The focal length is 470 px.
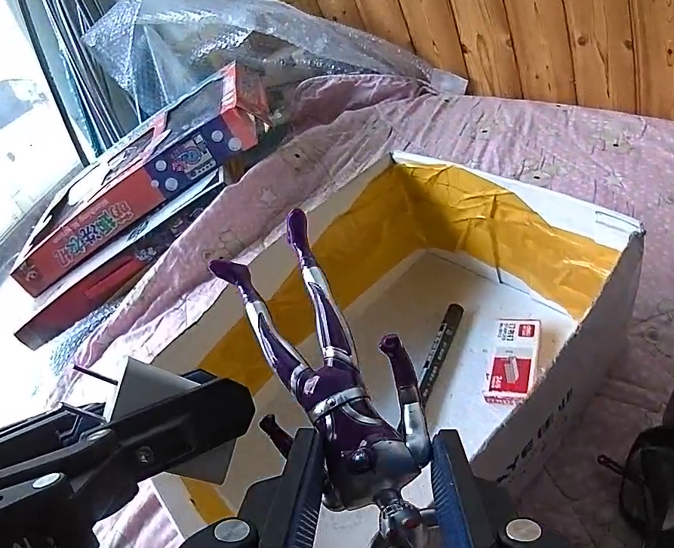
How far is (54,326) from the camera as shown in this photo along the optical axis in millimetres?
630

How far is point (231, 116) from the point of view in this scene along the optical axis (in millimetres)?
593

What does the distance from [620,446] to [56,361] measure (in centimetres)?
69.9

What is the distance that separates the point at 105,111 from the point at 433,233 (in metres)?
0.826

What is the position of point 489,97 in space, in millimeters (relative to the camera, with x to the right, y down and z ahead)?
(231, -280, 662)

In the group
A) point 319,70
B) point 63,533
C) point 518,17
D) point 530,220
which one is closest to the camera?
point 63,533

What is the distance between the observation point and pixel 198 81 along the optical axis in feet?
2.758

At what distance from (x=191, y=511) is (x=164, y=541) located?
0.501ft

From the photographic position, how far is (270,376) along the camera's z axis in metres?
0.391

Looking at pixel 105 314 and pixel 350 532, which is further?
pixel 105 314

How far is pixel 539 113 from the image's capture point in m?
0.586

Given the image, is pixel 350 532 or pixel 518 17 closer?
pixel 350 532

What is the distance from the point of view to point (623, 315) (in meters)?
0.257

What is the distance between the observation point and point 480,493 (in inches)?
3.38

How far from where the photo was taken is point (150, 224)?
0.621 m

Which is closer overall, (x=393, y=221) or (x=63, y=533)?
(x=63, y=533)

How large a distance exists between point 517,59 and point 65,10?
3.000ft

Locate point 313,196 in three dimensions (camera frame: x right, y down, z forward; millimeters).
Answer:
(-32, -104, 622)

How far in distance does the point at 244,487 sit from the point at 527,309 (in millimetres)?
279

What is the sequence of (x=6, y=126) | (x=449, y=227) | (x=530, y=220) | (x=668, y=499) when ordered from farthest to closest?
(x=6, y=126), (x=449, y=227), (x=530, y=220), (x=668, y=499)

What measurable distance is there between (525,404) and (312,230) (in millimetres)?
231

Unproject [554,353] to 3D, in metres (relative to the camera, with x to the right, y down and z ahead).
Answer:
(0.168, 0.059, 0.329)

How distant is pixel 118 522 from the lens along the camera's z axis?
358 mm
